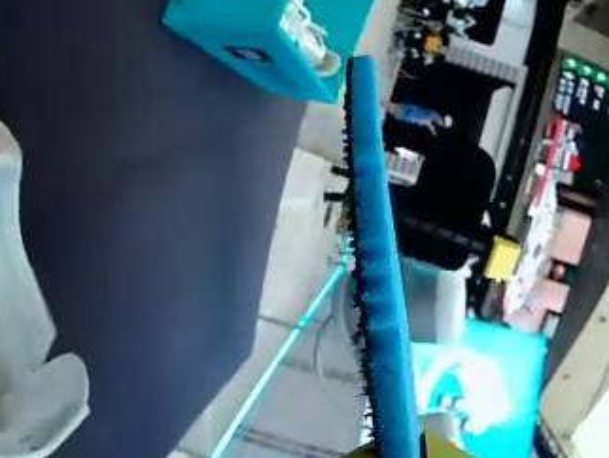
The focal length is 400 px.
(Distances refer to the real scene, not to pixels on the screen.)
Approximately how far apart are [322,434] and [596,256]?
519.0cm

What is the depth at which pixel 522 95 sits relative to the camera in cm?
672.0

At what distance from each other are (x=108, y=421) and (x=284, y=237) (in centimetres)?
381.0

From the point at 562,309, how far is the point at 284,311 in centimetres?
476.9

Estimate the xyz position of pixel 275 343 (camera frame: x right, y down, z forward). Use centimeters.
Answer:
(-40.3, 141.1, 490.3)

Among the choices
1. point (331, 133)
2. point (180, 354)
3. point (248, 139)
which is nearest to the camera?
point (180, 354)

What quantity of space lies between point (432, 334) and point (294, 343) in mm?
5195

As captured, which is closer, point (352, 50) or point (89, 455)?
point (89, 455)

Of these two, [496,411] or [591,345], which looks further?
[591,345]

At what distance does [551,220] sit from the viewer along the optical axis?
20.331 ft

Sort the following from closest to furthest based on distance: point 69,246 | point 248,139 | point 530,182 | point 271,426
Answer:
point 69,246, point 248,139, point 271,426, point 530,182

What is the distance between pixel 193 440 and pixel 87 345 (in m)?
2.90

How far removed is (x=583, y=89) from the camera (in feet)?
19.21

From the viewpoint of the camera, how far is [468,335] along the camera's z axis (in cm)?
148.2

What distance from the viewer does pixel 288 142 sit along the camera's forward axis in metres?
0.95

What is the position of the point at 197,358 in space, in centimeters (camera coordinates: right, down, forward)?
(-21.2, 23.4, 71.7)

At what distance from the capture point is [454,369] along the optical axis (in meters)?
1.44

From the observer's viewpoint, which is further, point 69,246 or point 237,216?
point 237,216

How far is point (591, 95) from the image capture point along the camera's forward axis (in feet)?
19.05

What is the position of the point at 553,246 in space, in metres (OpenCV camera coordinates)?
(4.401, 0.236, 6.165)

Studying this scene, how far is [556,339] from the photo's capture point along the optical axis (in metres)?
5.59

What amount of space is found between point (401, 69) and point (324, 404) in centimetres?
610.5

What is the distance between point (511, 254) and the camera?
230 millimetres
